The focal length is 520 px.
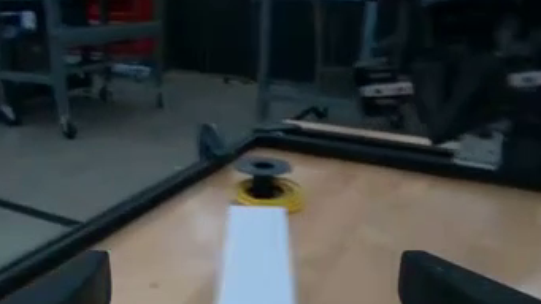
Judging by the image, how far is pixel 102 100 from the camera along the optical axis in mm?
3621

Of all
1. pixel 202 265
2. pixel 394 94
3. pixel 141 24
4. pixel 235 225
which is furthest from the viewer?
pixel 141 24

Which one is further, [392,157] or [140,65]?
[140,65]

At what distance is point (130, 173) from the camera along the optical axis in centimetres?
233.7

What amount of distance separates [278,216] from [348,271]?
0.09 m

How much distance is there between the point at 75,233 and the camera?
0.44 meters

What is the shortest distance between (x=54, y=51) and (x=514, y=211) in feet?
8.97

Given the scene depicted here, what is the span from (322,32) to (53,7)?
5.679 ft

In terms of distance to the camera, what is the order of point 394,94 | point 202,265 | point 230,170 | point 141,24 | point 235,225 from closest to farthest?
1. point 235,225
2. point 202,265
3. point 394,94
4. point 230,170
5. point 141,24

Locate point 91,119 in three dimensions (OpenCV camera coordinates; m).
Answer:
(-1.135, -0.206, 3.162)

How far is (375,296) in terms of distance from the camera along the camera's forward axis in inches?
15.49

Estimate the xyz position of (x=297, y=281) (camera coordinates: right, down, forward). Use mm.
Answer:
(20, 103, 406)

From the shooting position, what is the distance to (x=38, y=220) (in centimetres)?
184.9

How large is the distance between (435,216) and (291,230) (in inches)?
6.03

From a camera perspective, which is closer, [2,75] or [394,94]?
[394,94]

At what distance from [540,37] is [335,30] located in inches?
126.35

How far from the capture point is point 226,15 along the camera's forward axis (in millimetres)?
3959

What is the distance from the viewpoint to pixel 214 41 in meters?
4.06

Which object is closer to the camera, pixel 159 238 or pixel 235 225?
pixel 235 225

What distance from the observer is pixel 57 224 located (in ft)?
6.00

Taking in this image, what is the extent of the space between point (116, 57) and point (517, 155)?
3266mm

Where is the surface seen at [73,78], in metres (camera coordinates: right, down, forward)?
(-1.417, -0.531, 3.599)

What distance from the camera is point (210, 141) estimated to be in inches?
26.72
